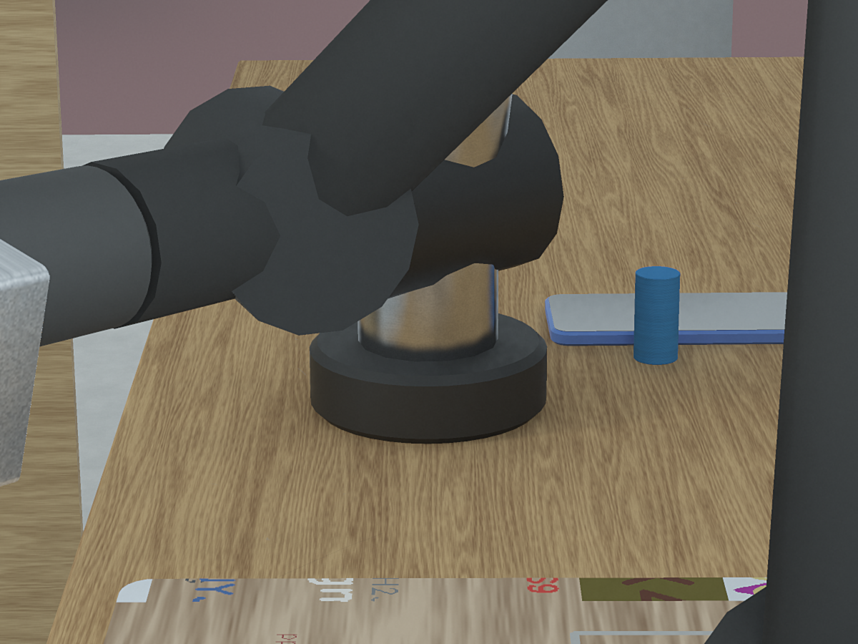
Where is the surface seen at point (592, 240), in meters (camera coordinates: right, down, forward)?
(0.102, -0.051, 1.505)

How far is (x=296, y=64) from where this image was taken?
79.39 inches

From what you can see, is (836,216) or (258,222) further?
(258,222)

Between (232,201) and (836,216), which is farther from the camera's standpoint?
(232,201)

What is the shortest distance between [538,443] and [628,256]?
327 millimetres

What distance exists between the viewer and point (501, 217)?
3.808 feet

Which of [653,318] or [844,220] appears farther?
[653,318]

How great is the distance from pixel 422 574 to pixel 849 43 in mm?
490

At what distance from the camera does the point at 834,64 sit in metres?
0.578

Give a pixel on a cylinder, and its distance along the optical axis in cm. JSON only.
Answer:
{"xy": [656, 315], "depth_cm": 126.9}

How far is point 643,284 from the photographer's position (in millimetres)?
1267

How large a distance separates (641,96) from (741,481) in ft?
2.679

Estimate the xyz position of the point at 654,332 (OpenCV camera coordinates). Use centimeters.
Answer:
(11.9, 0.5, 127.2)

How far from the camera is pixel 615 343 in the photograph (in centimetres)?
130.7

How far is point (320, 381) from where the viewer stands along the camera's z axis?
3.898 feet

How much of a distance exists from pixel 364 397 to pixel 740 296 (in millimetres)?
293

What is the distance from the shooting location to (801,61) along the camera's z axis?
201.8 cm

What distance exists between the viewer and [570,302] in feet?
4.450
